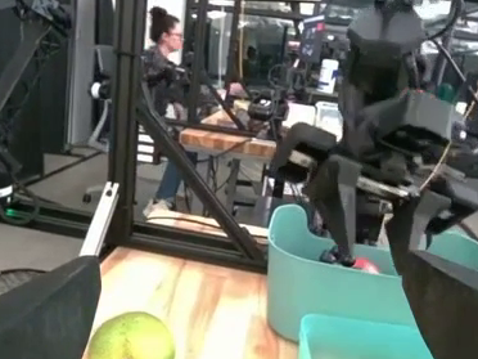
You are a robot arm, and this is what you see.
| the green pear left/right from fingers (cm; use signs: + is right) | -9 |
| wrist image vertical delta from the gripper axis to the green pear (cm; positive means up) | -20 |
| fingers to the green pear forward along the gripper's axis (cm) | 21 |
